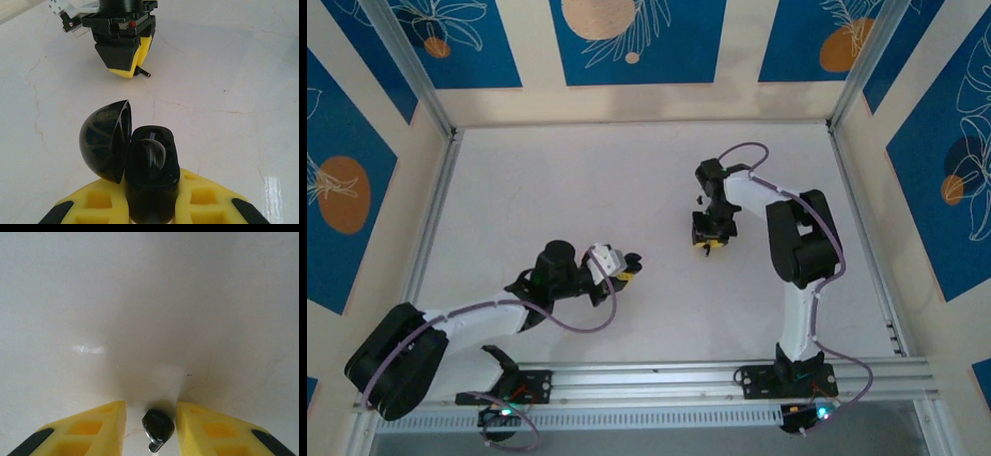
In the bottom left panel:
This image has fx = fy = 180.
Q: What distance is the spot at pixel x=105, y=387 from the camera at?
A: 9.2 centimetres.
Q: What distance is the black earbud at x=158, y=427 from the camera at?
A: 9.0 centimetres.
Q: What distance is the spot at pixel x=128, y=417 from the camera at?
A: 10.2 centimetres.
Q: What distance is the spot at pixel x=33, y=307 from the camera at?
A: 7.6 centimetres.
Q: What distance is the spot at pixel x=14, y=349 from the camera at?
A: 9.0 centimetres.
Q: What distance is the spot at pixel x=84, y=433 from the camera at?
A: 6.9 centimetres.
